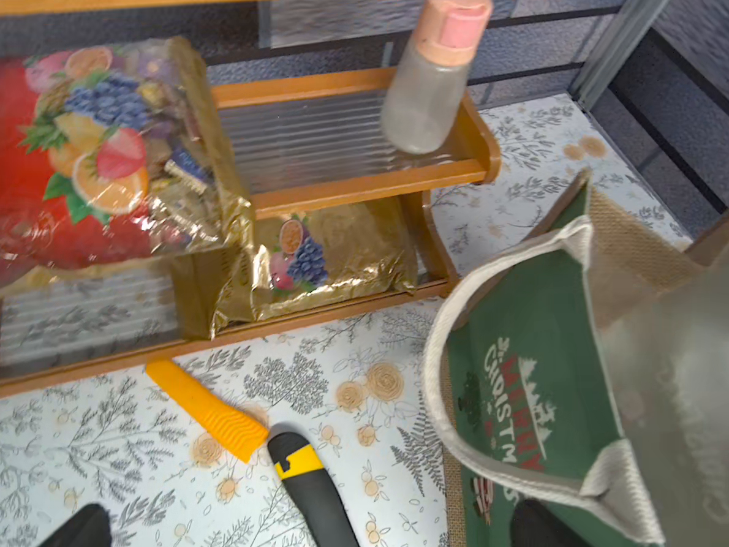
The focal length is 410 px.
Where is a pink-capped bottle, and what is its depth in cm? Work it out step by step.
Location: (427, 87)
Opposite edges: (402, 55), (466, 77)
Size in pixels = √((466 − 402)² + (77 − 55)²) = 68 px
True size ≈ 5.2 cm
Depth = focal length × true size ÷ size in pixels = 410 × 5.2 ÷ 68 = 31.4 cm
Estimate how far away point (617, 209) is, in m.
0.256
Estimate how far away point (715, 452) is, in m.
0.302
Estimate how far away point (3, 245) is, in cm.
24.1
